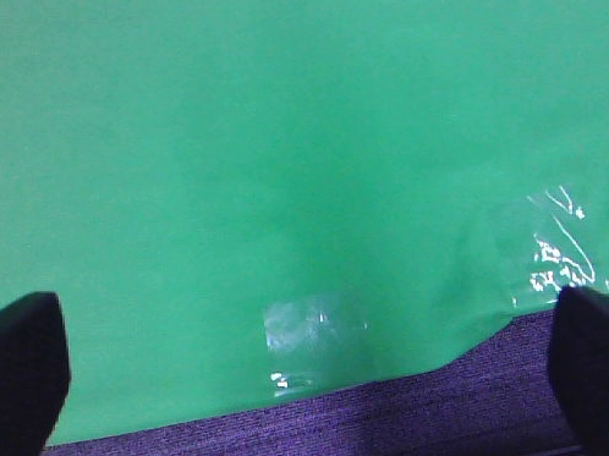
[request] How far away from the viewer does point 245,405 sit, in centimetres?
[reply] About 36 cm from the camera.
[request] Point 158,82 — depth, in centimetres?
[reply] Approximately 42 cm.
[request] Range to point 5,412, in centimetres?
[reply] Roughly 10 cm.
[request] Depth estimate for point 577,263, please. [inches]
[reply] Looks like 15 in.
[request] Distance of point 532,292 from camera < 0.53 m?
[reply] Yes.
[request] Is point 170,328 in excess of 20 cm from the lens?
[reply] Yes.
